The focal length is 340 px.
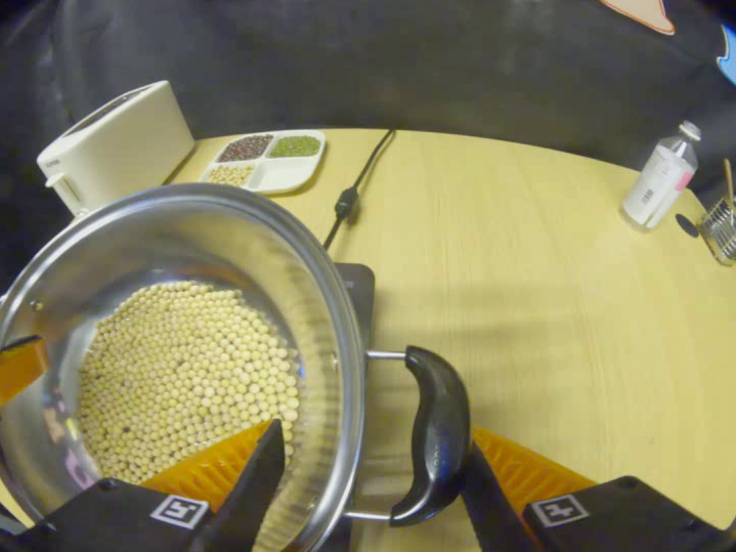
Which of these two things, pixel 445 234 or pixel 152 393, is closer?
pixel 152 393

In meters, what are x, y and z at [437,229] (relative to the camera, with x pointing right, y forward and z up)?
(0.071, 0.329, 0.054)

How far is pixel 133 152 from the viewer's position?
12.06 inches

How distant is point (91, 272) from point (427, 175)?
374 mm

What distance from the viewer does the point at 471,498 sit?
9.0 cm

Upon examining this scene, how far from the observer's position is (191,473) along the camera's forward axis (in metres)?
0.082

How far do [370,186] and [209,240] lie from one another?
22.9cm

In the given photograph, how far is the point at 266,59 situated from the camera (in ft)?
1.125

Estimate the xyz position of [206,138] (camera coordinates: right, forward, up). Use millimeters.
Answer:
(-271, 462, 268)

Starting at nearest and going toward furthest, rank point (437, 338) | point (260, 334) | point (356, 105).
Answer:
point (260, 334)
point (437, 338)
point (356, 105)

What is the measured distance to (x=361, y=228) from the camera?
0.330 meters

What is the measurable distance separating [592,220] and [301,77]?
17.58 inches

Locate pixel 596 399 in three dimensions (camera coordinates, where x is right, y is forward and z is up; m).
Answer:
(0.197, 0.212, -0.117)

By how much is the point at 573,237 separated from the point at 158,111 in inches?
22.18

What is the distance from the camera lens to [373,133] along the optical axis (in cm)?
45.4

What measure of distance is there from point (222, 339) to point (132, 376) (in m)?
0.081

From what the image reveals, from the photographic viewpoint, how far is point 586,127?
0.394 meters

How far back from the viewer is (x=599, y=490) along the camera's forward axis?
2.25 inches

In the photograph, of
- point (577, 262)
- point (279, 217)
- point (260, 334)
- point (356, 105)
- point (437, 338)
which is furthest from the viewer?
point (356, 105)

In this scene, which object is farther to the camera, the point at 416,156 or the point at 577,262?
the point at 416,156

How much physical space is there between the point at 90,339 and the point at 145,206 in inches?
5.21

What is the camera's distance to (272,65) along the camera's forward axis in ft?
1.154

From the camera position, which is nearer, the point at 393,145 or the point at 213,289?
the point at 213,289
